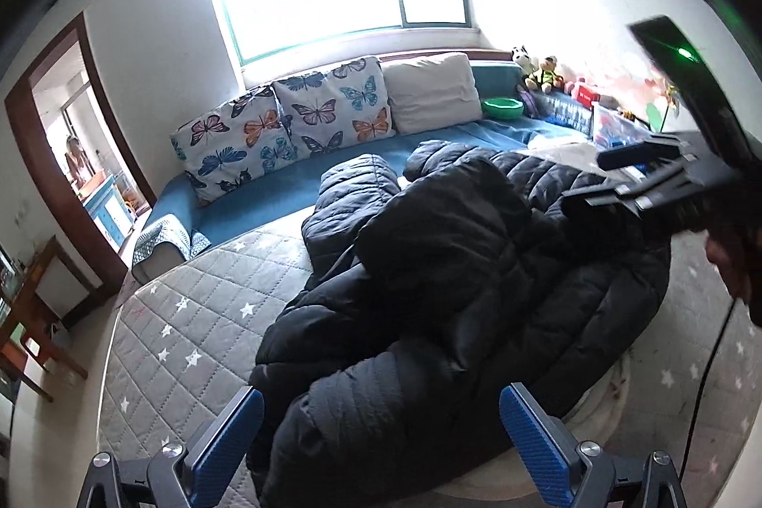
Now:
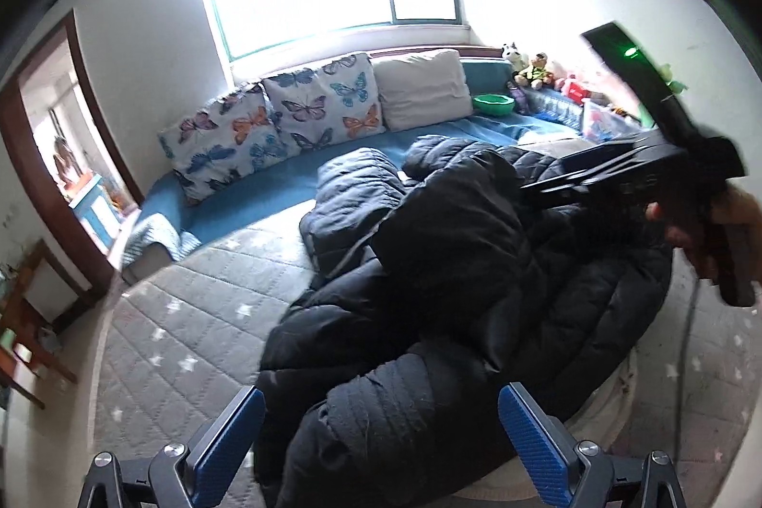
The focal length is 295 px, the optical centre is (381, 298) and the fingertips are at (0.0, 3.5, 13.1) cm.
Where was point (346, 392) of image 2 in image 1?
[325, 385]
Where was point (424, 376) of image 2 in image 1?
[394, 372]
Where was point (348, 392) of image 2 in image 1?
[327, 384]
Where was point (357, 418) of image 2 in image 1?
[331, 408]
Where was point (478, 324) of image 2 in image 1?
[447, 327]
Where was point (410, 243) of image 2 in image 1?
[390, 250]
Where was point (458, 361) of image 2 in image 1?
[429, 360]
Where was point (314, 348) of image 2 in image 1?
[302, 344]
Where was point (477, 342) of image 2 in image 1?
[447, 343]
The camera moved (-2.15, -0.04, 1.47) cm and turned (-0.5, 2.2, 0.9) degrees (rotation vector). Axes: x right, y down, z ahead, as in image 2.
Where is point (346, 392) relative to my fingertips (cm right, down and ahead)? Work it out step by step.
In image 1: (325, 385)
Lens distortion: small
Without the rotation = (325, 385) rotated by (0.5, -2.2, -0.9) degrees = (315, 384)
Parallax in x = 315 − 346 = -31 px
Pixels from centre = 315 − 381 = -66 px
Depth = (focal length × move right − pixels from centre × move ahead) ÷ parallax = (295 × (-2.15) − (-66) × 1.47) ÷ (-31) = (-634.25 − (-97.02)) ÷ (-31) = -537.23 ÷ (-31) = 17.3 cm
Right of the camera ≈ -2.1 cm
Down from the camera ≈ 5.8 cm
From the fingertips = (right, down, depth) − fingertips = (-2.1, 5.8, 17.3) − (0.0, 3.5, 13.1) = (-2.1, 2.3, 4.2) cm
Would the fingertips close on that exact spot? no
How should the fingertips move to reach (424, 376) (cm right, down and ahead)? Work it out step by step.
In image 1: (394, 372)
Lens distortion: small
Without the rotation = (394, 372) rotated by (0.5, -2.2, -0.9) degrees = (384, 369)
Parallax in x = 384 − 424 = -40 px
Pixels from centre = 384 − 381 = 3 px
Depth = (focal length × move right − pixels from centre × move ahead) ÷ parallax = (295 × (-2.15) − 3 × 1.47) ÷ (-40) = (-634.25 − 4.41) ÷ (-40) = -638.66 ÷ (-40) = 16.0 cm
Right of the camera ≈ 2.4 cm
Down from the camera ≈ 4.4 cm
From the fingertips = (right, down, depth) − fingertips = (2.4, 4.4, 16.0) − (0.0, 3.5, 13.1) = (2.4, 0.9, 2.9) cm
Would the fingertips close on that exact spot? no
